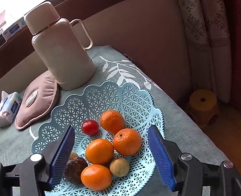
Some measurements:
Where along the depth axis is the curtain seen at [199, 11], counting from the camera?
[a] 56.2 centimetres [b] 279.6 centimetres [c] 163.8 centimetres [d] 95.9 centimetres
a
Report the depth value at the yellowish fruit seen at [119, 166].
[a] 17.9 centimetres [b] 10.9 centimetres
a
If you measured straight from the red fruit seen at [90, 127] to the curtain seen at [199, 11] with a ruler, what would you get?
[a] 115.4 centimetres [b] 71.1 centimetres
b
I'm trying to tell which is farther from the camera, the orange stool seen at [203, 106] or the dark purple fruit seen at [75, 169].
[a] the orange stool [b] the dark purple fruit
a
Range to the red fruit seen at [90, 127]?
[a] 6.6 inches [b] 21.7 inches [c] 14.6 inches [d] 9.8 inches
d
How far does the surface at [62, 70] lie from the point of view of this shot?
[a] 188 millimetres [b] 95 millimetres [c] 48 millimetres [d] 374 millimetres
d
